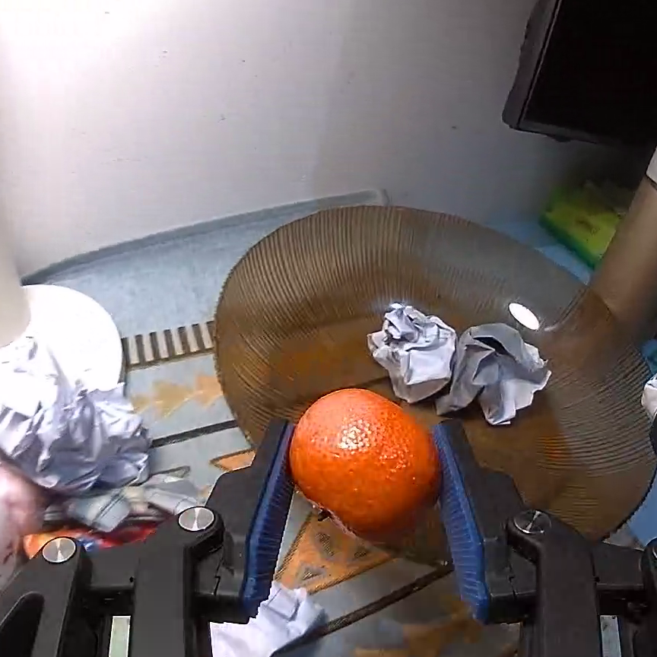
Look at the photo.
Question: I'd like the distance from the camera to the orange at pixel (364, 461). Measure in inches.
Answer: 4

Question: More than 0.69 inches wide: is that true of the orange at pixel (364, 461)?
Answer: yes

